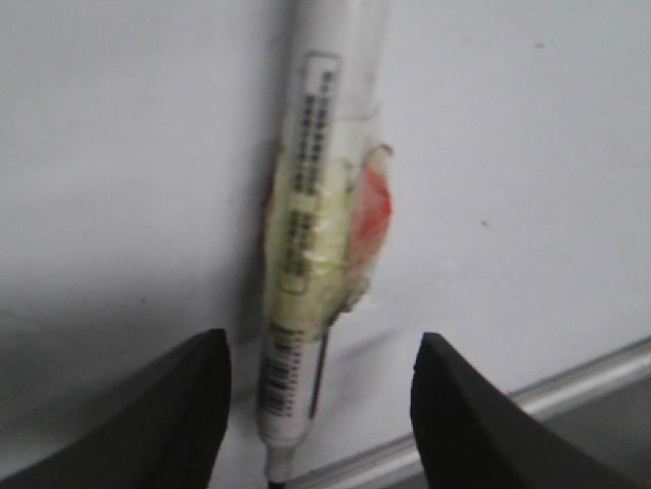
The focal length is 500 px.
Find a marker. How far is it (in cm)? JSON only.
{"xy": [331, 109], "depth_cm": 8.7}
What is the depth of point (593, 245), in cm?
15.6
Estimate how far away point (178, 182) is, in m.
0.10
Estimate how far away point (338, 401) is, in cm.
15.1
